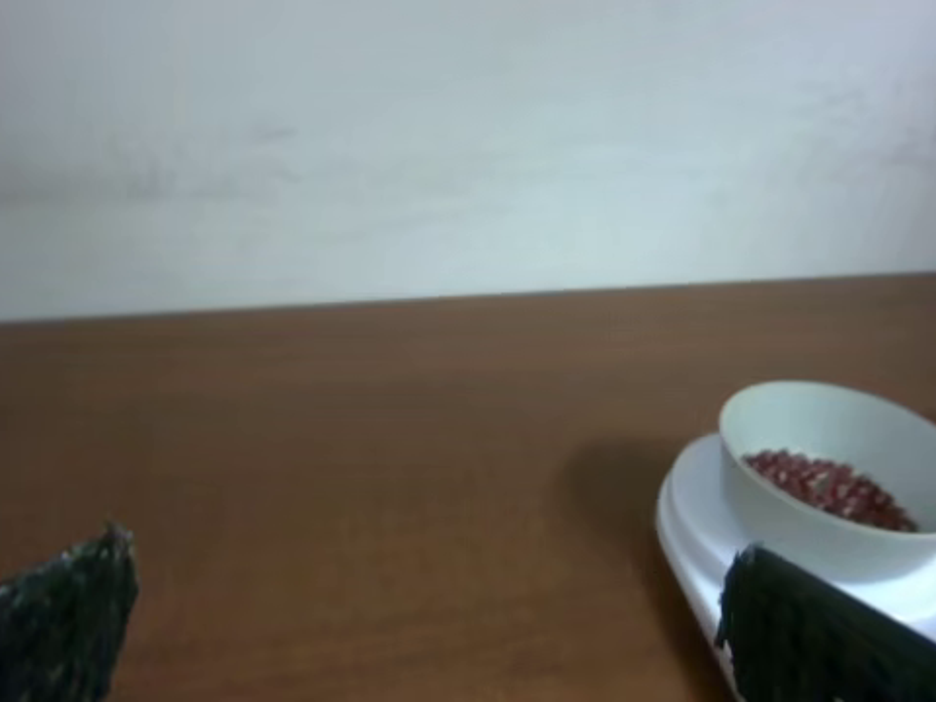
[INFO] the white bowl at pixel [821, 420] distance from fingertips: 13.9 in.
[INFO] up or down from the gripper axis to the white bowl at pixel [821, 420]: Down.
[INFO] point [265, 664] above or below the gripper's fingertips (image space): Below.
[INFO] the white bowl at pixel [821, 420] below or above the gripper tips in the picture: Above.
